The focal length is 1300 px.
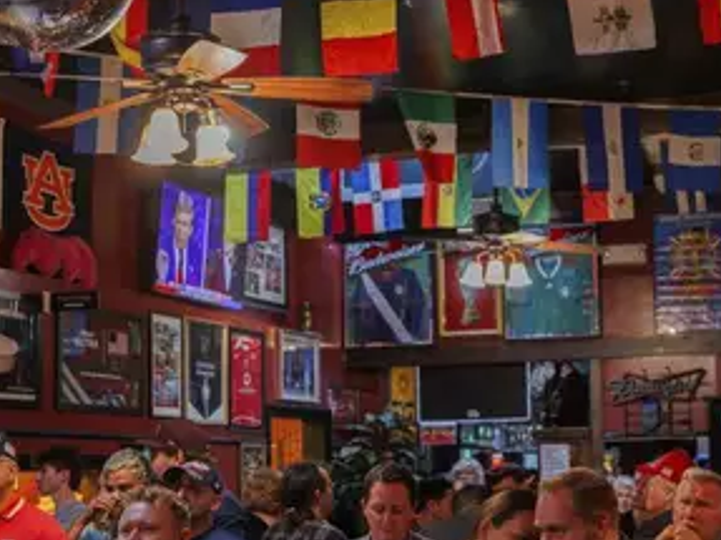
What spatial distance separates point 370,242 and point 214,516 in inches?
395

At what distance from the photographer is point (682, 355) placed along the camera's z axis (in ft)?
48.9

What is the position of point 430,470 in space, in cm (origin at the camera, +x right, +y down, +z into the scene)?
(87, 248, 1591)

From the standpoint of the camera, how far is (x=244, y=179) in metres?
11.4

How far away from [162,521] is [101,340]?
280 inches

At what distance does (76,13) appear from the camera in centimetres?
366

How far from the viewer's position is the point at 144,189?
12.4 metres

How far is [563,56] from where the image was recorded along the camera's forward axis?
33.9 ft

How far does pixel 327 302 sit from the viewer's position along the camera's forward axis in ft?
52.8

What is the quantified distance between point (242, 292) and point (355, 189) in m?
1.99

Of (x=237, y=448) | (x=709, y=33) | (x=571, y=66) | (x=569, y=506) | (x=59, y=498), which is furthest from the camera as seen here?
(x=237, y=448)

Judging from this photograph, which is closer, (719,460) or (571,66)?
(571,66)

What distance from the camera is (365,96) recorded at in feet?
25.1

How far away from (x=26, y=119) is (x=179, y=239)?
2.25 m

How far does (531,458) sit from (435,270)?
267 cm

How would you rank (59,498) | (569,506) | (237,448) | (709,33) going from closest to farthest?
(569,506) < (709,33) < (59,498) < (237,448)

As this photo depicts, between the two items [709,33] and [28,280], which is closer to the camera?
[709,33]

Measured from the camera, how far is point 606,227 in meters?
15.4

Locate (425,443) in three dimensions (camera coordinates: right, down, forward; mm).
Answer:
(816, 2174, 16174)

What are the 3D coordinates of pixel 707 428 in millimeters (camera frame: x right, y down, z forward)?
(4012, 1827, 14647)

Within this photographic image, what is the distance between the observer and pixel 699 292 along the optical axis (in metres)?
14.8

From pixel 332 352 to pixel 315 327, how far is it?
2.20 feet
